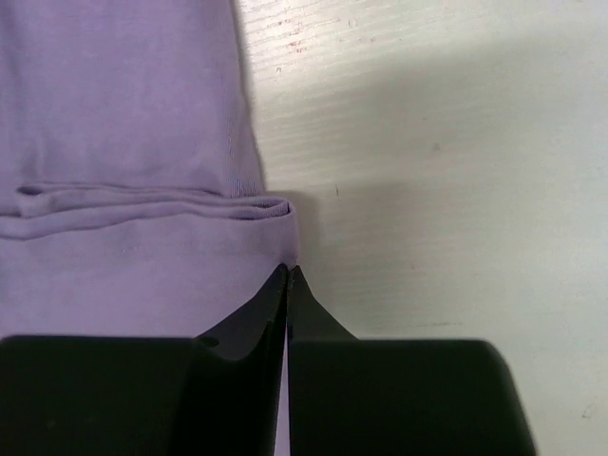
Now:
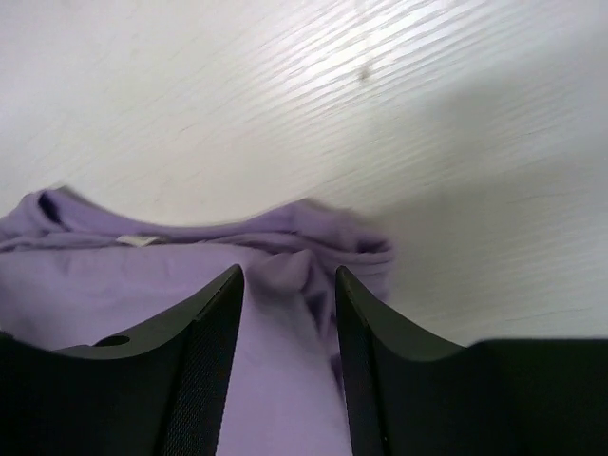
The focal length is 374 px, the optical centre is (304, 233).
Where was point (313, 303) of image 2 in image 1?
moved
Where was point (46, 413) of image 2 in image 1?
on the gripper
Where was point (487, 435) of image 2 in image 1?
on the gripper
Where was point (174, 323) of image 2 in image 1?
on the gripper
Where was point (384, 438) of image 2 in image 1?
on the gripper
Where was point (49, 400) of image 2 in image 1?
on the gripper
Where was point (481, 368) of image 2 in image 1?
on the gripper
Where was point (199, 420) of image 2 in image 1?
on the gripper
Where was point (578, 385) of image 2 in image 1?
on the gripper
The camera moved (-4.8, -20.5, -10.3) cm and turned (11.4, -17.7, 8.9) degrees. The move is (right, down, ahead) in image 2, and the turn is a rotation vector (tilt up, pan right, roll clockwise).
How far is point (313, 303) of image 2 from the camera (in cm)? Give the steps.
Same point in image 1: it moved, so can't triangulate
Estimated depth ~ 17.9 cm
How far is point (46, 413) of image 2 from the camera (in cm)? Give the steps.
Same point in image 1: it moves with the camera, so can't triangulate
Estimated depth ~ 4.2 cm
